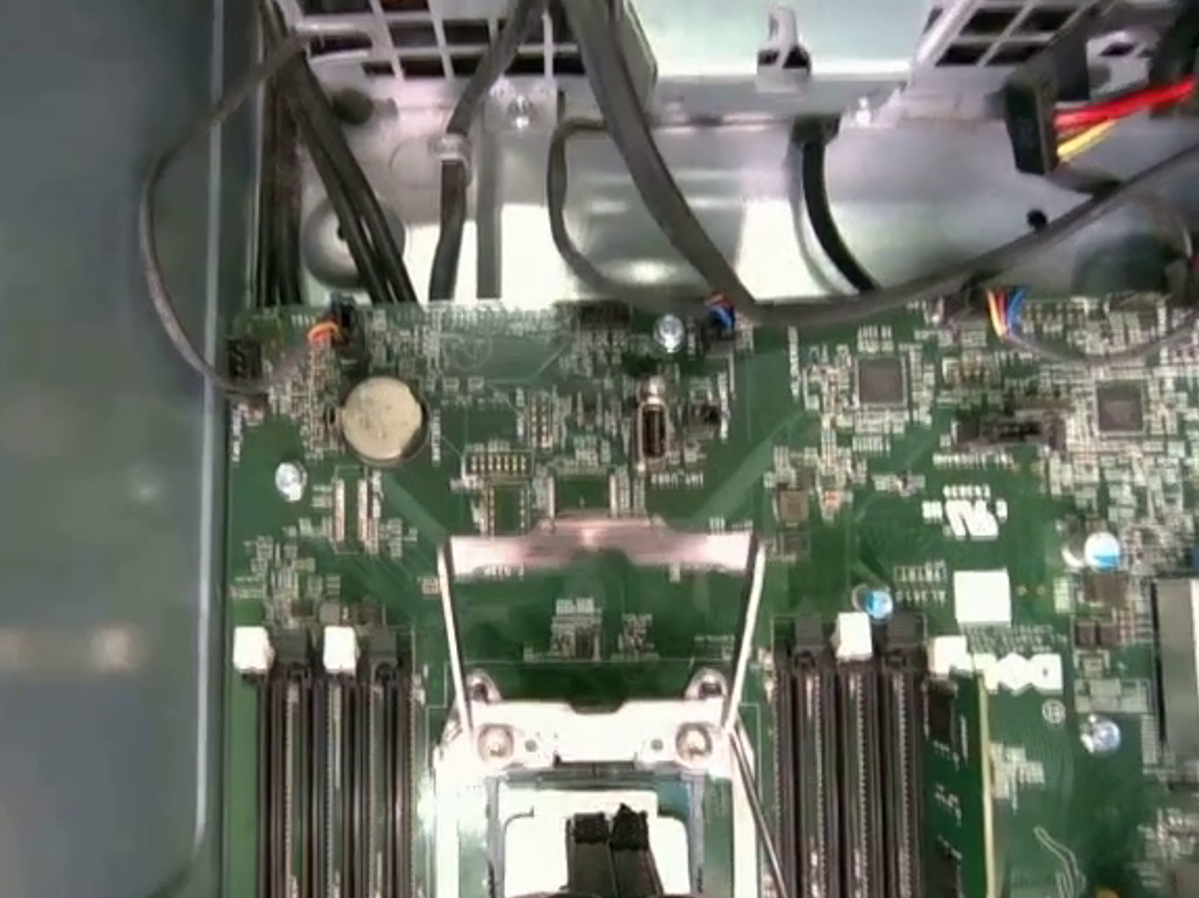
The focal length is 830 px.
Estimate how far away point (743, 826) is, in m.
0.19
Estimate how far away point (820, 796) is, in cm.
19.3
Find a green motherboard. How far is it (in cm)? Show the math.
Position in the image: (968, 511)
Edges: (233, 641), (1156, 644)
Apparent size = √((1156 - 233)² + (644 - 641)²) = 923 px
Real size ≈ 21.8 cm
Distance = focal length · real size / apparent size = 830 · 21.8 / 923 = 19.6 cm
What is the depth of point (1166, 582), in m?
0.19
